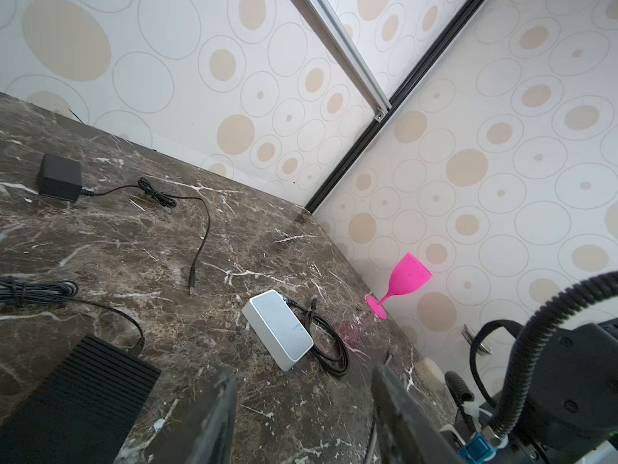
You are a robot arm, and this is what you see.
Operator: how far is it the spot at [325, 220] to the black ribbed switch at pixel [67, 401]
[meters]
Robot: approx. 0.887 meters
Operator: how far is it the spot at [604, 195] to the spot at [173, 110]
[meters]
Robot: approx. 0.972 meters
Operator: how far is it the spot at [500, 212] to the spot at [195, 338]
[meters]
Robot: approx. 0.787 meters
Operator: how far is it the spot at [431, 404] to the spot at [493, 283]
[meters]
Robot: approx. 0.777 meters
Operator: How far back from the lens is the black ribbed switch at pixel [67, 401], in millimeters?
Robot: approx. 175 millimeters
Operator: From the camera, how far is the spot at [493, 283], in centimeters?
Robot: approx. 70.2 centimeters
